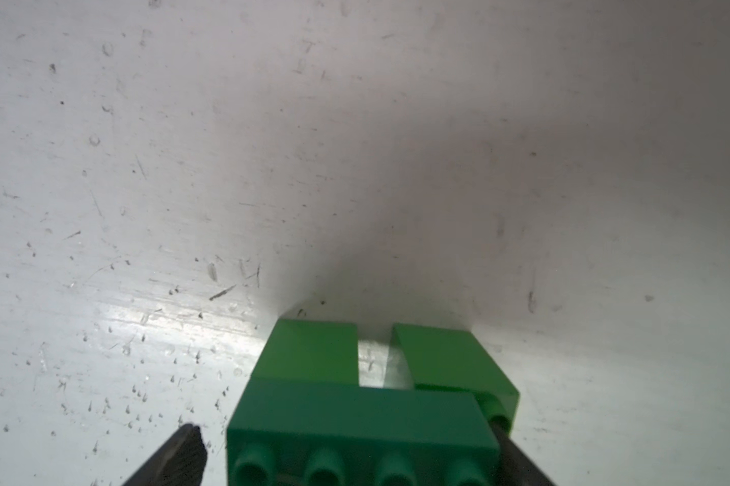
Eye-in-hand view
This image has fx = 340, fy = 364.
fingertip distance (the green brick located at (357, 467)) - 2.2 centimetres.
